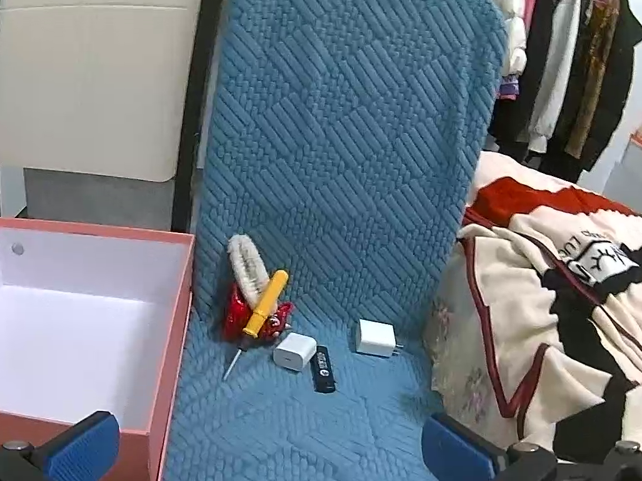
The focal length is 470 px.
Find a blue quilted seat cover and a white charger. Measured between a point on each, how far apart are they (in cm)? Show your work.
Blue quilted seat cover: pixel (358, 70), depth: about 51.8 cm
White charger: pixel (375, 337), depth: about 66.2 cm
Offset across the image: about 33.7 cm
Depth offset = 66.2 - 51.8 = 14.4 cm
Straight-line distance = sqrt(offset across the image^2 + depth offset^2) = sqrt(33.7^2 + 14.4^2) = 36.6 cm
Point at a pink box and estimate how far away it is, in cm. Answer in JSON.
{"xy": [45, 323], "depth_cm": 59.9}
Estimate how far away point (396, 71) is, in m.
0.52
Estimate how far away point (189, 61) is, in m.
0.52
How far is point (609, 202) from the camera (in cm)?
85.5
